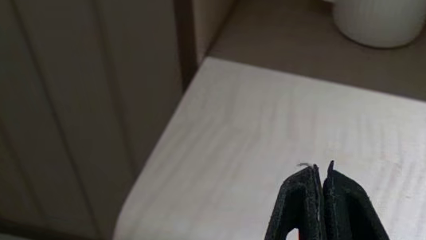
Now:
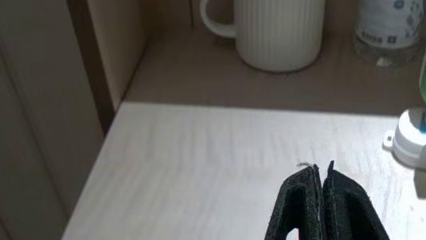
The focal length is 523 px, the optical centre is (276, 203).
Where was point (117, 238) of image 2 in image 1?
[184, 203]
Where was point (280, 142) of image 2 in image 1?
[366, 125]
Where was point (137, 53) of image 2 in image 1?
[228, 6]
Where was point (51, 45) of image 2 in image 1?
out of view
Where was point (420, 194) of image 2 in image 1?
out of view
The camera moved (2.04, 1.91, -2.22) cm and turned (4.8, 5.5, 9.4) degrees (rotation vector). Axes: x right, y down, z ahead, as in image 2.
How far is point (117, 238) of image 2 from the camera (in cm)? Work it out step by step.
Same point in image 1: (184, 203)
Lens distortion: small
Corrected for the turn = (184, 203) rotated by (-4.8, -5.5, -9.4) degrees = (136, 267)
Disparity in y = 267 - 238 = 29 px
Pixels from centre = 267 - 203 = 64 px
Depth = (focal length · move down - pixels from centre · move ahead) / disparity = (523 · 1.91 - 64 · (-2.22)) / 29 = (998.93 - (-142.08)) / 29 = 1141.01 / 29 = 39.3 cm
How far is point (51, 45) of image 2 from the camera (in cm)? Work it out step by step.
Same point in image 1: out of view, so can't triangulate
Depth ≈ 66.5 cm
